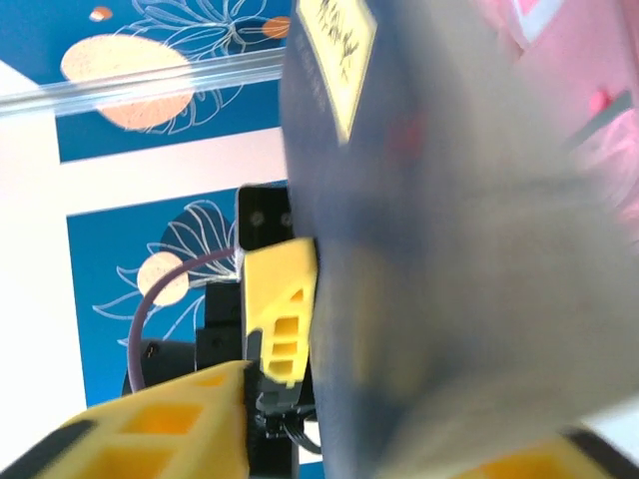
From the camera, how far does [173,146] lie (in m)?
0.766

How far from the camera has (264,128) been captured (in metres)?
0.777

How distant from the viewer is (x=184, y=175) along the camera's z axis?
0.760 meters

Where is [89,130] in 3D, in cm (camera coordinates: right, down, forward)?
(-45.0, -21.6, 76.6)

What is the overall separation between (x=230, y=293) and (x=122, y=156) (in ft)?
2.206

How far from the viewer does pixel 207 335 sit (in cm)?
19.8

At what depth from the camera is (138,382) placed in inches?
9.29

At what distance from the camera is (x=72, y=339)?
720 millimetres

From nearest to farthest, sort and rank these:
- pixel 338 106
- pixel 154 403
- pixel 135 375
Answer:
pixel 154 403
pixel 338 106
pixel 135 375

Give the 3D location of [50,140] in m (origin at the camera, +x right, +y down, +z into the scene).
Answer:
(-0.526, -0.196, 0.765)

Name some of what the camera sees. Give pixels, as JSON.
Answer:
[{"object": "blurred book", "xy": [449, 249]}]

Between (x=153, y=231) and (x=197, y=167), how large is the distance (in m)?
0.148

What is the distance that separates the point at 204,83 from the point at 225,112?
2.63 inches

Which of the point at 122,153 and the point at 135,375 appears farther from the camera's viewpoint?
the point at 122,153

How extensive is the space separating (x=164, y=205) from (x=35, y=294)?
11.50 inches

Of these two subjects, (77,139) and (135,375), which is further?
(77,139)

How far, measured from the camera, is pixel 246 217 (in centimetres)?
23.3

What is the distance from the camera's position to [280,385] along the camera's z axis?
0.167 meters
